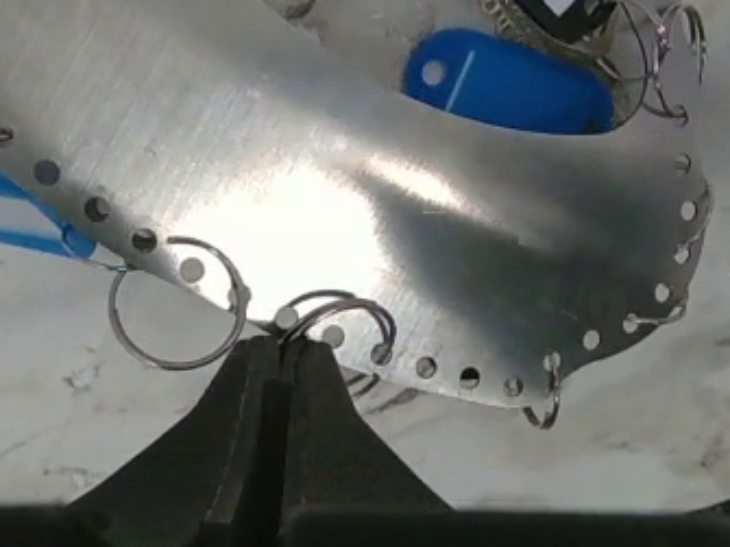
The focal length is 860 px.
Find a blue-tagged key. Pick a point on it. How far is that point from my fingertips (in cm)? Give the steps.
Where the fingertips would meet: pixel (286, 358), depth ≈ 14.9 cm
Blue-tagged key: pixel (471, 75), depth ≈ 17.7 cm
Ahead = object depth − fingertip depth = 17.7 − 14.9 = 2.8 cm
Right of the fingertips ≈ 3.7 cm
Down from the fingertips ≈ -5.5 cm
Distance = √(ahead² + right² + down²) = √(2.8² + 3.7² + (-5.5)²) = 7.2 cm
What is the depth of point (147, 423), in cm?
21.4
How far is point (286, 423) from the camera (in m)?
0.102
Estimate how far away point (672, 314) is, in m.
0.174
